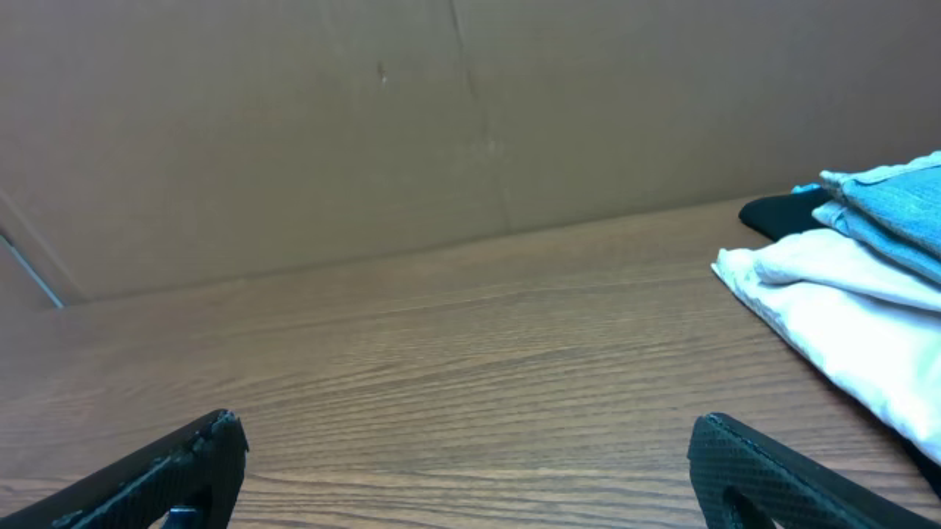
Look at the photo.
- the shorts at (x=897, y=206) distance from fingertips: 40 centimetres
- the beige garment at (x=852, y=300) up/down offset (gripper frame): 8 centimetres down
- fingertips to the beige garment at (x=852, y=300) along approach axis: 21 centimetres
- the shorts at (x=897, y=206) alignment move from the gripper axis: 31 centimetres to the right, 3 centimetres down
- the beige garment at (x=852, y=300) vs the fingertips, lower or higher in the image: higher
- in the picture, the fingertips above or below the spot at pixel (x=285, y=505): above
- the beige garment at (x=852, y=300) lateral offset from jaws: 26 centimetres to the right
